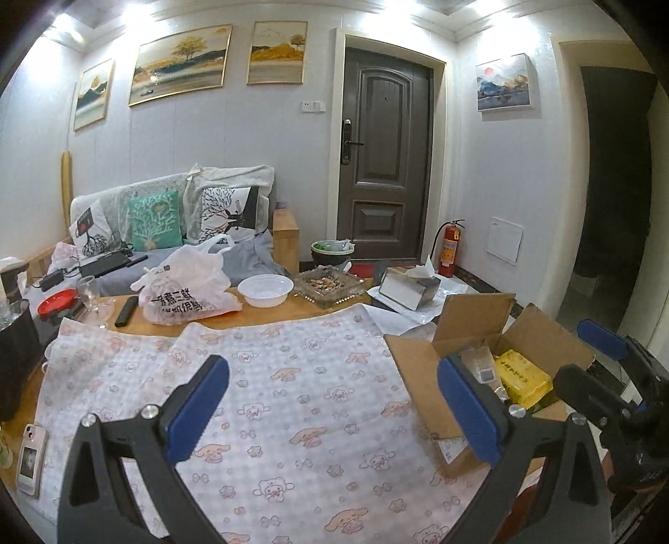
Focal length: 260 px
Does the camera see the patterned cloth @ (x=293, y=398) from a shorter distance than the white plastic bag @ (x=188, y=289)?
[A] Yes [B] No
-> [A] Yes
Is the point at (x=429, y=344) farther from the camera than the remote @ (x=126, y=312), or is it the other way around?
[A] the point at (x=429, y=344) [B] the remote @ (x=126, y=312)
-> [B] the remote @ (x=126, y=312)
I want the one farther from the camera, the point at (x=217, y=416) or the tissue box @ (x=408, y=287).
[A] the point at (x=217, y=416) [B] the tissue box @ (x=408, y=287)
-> [B] the tissue box @ (x=408, y=287)
